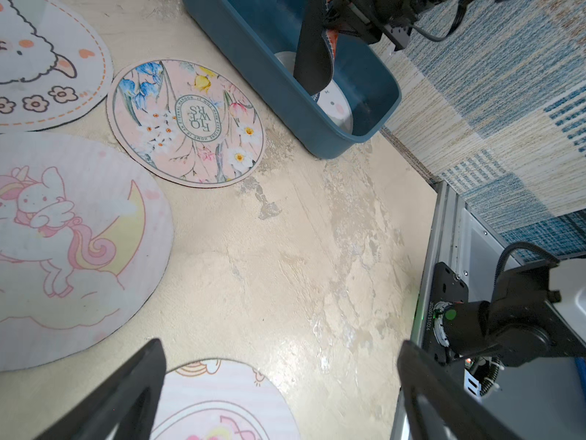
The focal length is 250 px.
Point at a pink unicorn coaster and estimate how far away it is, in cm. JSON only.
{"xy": [61, 216], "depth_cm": 19.8}
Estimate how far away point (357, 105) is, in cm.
47.6
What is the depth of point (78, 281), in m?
0.188
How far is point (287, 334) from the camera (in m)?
0.249
